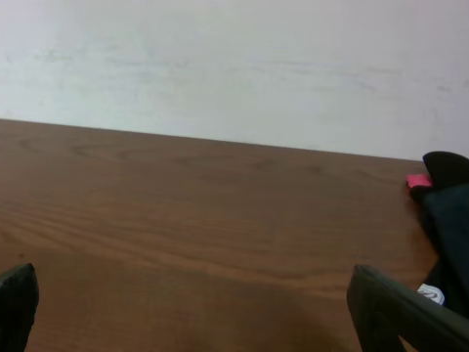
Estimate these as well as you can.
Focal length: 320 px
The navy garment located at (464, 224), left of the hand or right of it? right
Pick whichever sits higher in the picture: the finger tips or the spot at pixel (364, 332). the finger tips
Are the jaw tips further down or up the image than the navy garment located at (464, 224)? down
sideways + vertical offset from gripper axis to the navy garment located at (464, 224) right: 31.8 cm; down: 13.5 cm
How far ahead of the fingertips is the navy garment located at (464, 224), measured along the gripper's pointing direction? roughly 24.1 cm
